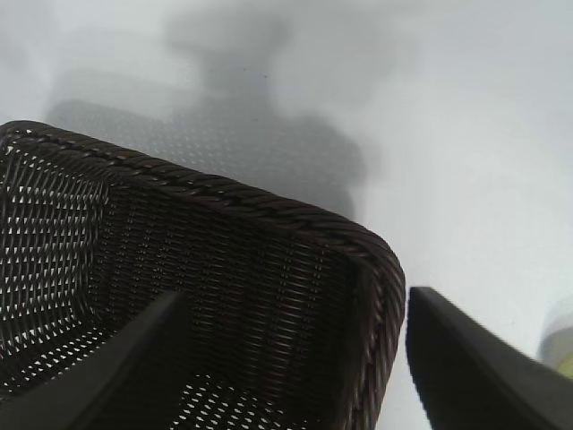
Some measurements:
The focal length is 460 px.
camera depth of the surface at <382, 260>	21.1 centimeters
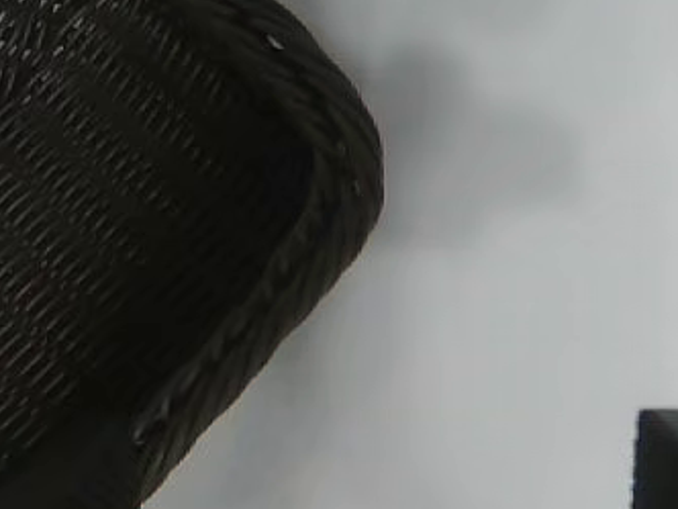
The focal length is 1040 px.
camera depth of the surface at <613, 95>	31.4 centimeters
